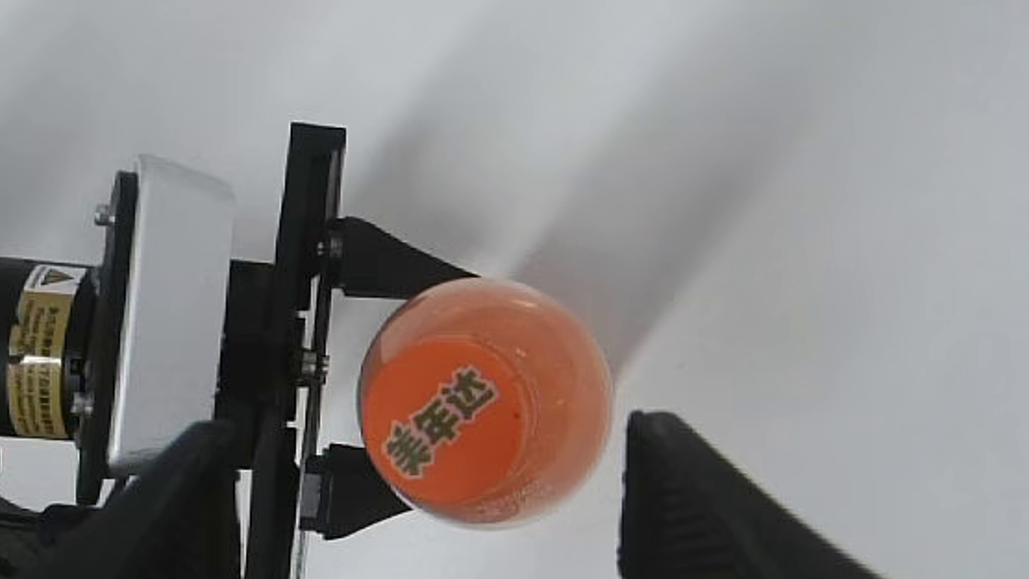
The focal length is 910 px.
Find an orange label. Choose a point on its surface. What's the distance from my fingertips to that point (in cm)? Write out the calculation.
Where the fingertips would meet: pixel (432, 487), depth ≈ 12.1 cm
Orange label: pixel (446, 404), depth ≈ 16.3 cm
Ahead = object depth - fingertip depth = 16.3 - 12.1 = 4.2 cm
Right of the fingertips ≈ 0.2 cm
Down from the fingertips ≈ -0.6 cm
Straight-line distance = sqrt(ahead^2 + right^2 + down^2) = sqrt(4.2^2 + 0.2^2 + (-0.6)^2) = 4.2 cm
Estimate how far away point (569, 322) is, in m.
0.22
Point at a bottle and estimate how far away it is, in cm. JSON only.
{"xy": [483, 381], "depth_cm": 16.3}
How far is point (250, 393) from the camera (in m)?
0.27
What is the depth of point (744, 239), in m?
0.39
